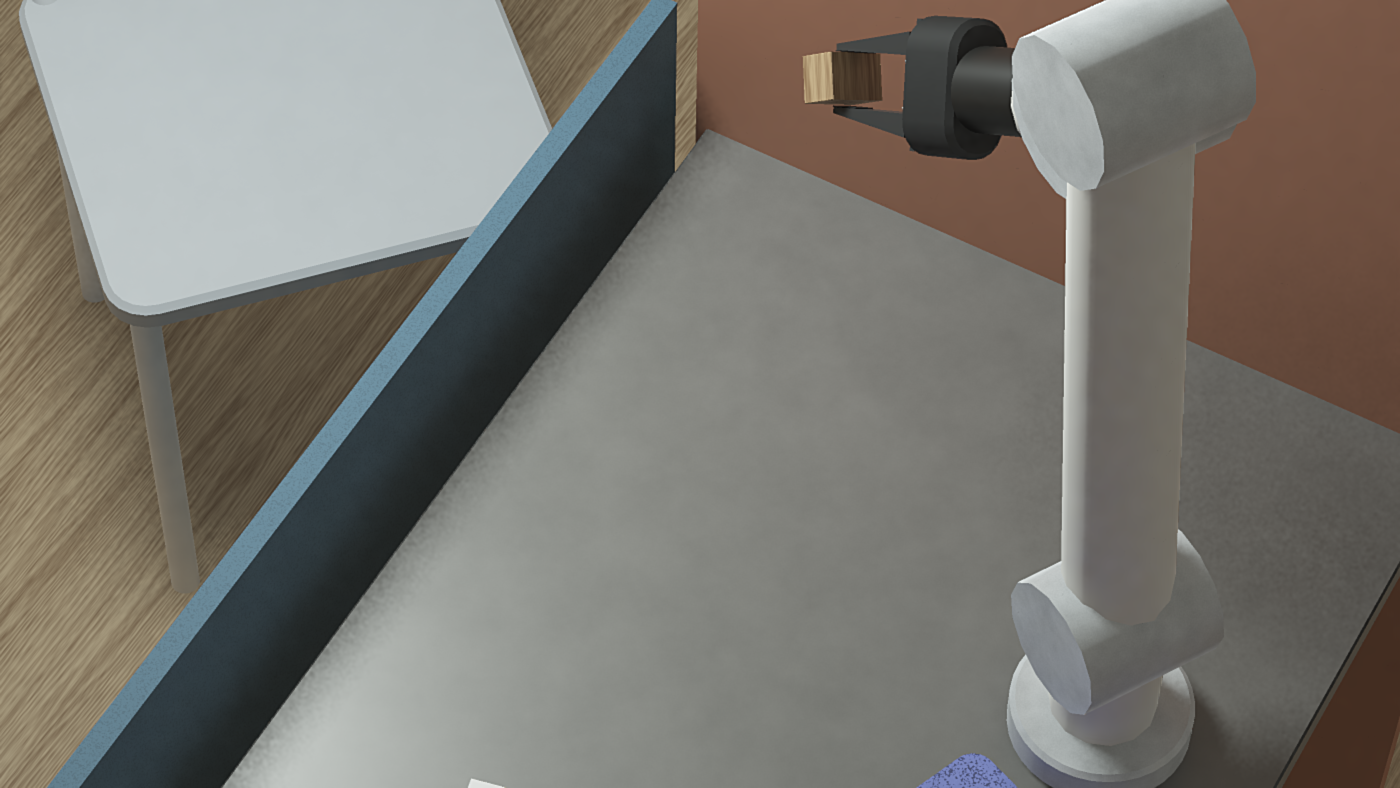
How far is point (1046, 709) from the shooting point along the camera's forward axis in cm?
309.2

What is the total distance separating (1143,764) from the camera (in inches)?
120.65

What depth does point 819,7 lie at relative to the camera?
10.745 feet

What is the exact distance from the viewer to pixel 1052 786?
10.129 ft

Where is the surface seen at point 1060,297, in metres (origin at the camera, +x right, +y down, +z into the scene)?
(0.294, -0.079, 3.368)

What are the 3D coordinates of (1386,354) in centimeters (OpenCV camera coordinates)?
(53.7, -3.1, 322.8)

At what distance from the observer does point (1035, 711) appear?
3091mm

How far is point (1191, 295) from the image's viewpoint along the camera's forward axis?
3.299 m

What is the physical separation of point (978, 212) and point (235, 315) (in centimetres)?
114.9

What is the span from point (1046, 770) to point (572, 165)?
644mm

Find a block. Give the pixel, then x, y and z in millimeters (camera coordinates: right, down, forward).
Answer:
(842, 78), at (105, -232, 3033)

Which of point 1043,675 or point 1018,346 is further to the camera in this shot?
point 1018,346

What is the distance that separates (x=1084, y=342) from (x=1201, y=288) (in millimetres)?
550

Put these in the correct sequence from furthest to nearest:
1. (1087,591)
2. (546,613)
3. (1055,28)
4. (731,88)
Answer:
(731,88)
(546,613)
(1087,591)
(1055,28)

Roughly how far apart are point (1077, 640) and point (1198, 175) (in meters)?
0.440

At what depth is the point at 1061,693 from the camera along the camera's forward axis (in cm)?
300.6

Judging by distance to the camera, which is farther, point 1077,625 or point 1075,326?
point 1077,625

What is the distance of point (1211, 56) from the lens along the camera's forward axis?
258.0 centimetres
